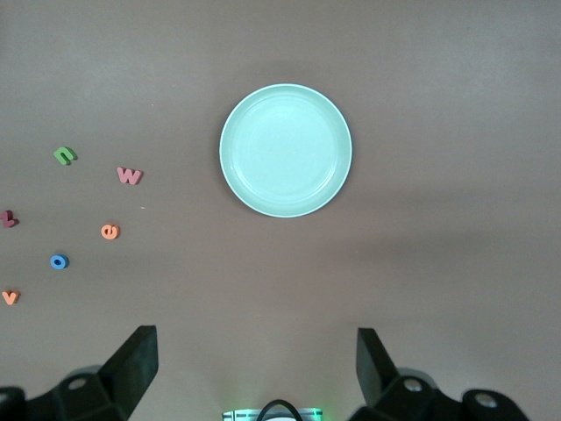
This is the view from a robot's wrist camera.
Laterally, the blue plate seen at <285, 140> lies away from the gripper tips by 0.018 m right.
Along where the gripper points, the separation between its tips and the blue plate seen at <285, 140> is 0.376 m.
To point straight at the blue plate seen at <285, 140>, the robot's hand shifts in its camera picture up.
